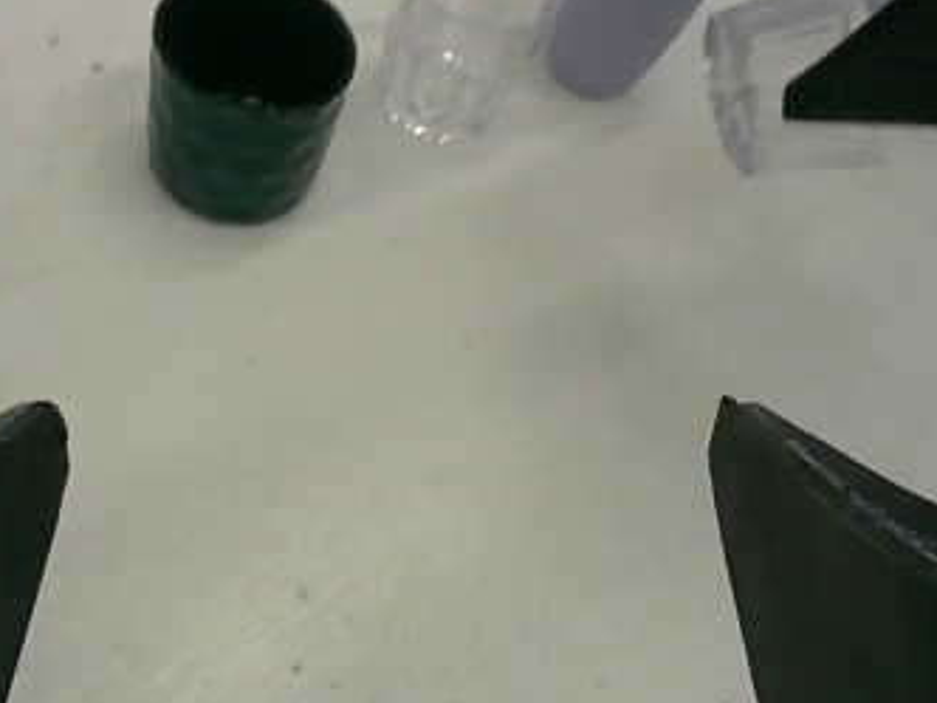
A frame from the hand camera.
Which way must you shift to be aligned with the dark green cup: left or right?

Left, no doubt.

